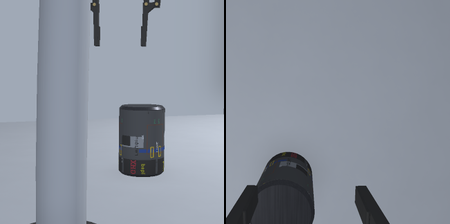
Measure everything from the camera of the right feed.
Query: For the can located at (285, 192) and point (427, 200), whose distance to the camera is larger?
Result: point (427, 200)
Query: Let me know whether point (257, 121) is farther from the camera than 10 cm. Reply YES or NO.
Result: YES
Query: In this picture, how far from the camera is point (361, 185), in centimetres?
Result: about 36.4 cm
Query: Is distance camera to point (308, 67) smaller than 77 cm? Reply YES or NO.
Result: YES
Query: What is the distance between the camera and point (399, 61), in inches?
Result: about 13.7 in
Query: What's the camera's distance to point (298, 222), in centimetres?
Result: about 24.2 cm
